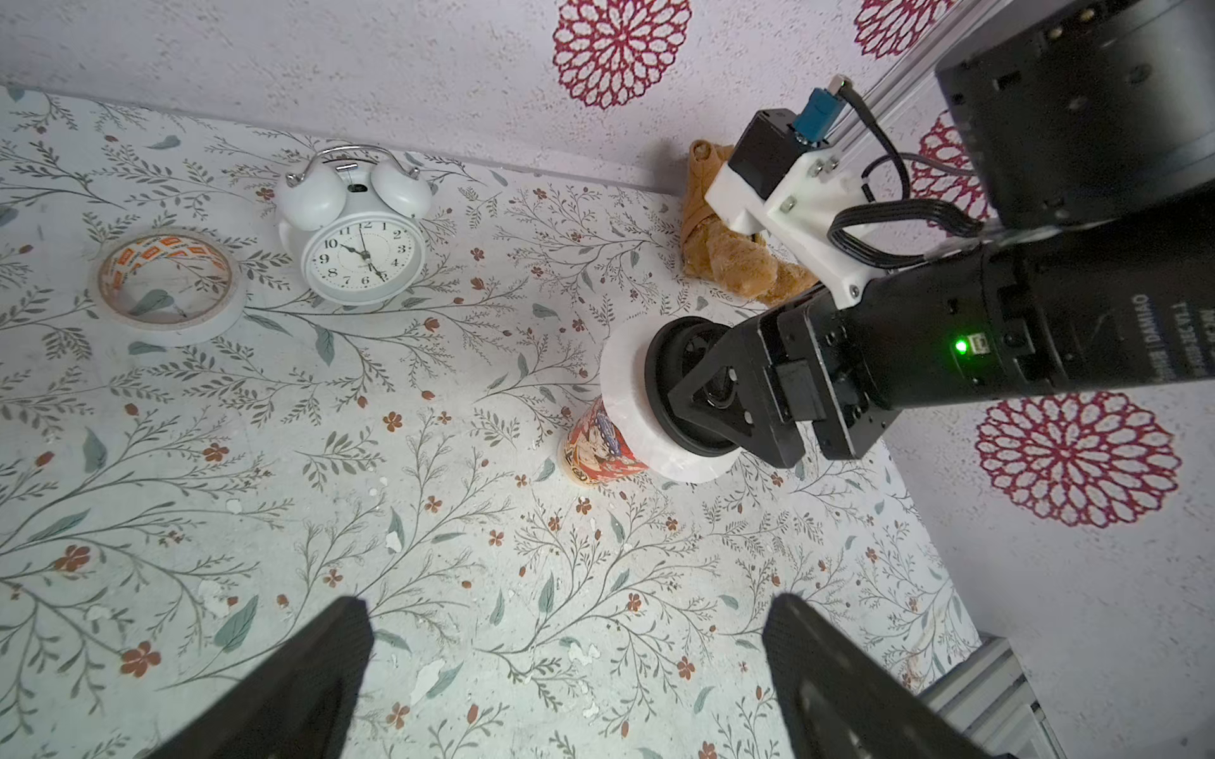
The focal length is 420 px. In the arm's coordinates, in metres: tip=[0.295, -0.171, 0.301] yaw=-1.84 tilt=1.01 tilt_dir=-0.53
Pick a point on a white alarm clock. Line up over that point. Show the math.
White alarm clock: pixel (352, 203)
Going straight down, the gripper lands at: (434, 616)
Gap right in the picture ≈ -0.110 m
Gap up in the picture ≈ 0.257 m
Picture right, in the arm's axes = (cos(yaw), sin(yaw)) = (cos(-1.84), sin(-1.84)) = (-0.266, -0.964)
Picture up, in the arm's axes = (-sin(yaw), cos(yaw)) = (0.964, -0.266)
Move = gap right · picture right + gap up · picture up = -0.110 · (-0.266, -0.964) + 0.257 · (0.964, -0.266) = (0.277, 0.038) m
Goal = tip + move = (0.295, -0.171) + (0.277, 0.038) = (0.572, -0.133) m
Distance to move = √(0.277² + 0.038²) = 0.280 m
Lined up to begin with (within 0.02 m)? 0.280 ≥ 0.02, so no
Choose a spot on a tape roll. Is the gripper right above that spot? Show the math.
Tape roll: pixel (166, 283)
Going straight down, the gripper lands at: (434, 616)
Gap right in the picture ≈ -0.249 m
Gap up in the picture ≈ 0.230 m
Picture right, in the arm's axes = (cos(yaw), sin(yaw)) = (cos(-1.84), sin(-1.84)) = (-0.266, -0.964)
Picture up, in the arm's axes = (-sin(yaw), cos(yaw)) = (0.964, -0.266)
Move = gap right · picture right + gap up · picture up = -0.249 · (-0.266, -0.964) + 0.230 · (0.964, -0.266) = (0.288, 0.179) m
Goal = tip + move = (0.295, -0.171) + (0.288, 0.179) = (0.583, 0.008) m
Distance to move = √(0.288² + 0.179²) = 0.339 m
Lined up (within 0.02 m)? 0.339 ≥ 0.02, so no
